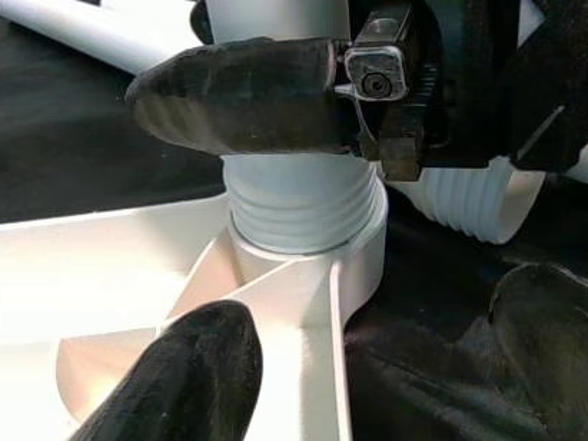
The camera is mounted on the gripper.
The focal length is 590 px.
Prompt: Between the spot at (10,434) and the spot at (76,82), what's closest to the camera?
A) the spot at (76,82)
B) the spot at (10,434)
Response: B

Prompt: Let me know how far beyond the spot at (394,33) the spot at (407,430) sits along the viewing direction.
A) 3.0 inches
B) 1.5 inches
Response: A

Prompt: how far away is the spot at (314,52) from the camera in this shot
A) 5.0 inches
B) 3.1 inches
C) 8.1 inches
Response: A

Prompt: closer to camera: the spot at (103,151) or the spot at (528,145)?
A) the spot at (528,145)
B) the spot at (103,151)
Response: A

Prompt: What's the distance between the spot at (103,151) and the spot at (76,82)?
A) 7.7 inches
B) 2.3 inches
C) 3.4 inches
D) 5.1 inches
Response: C

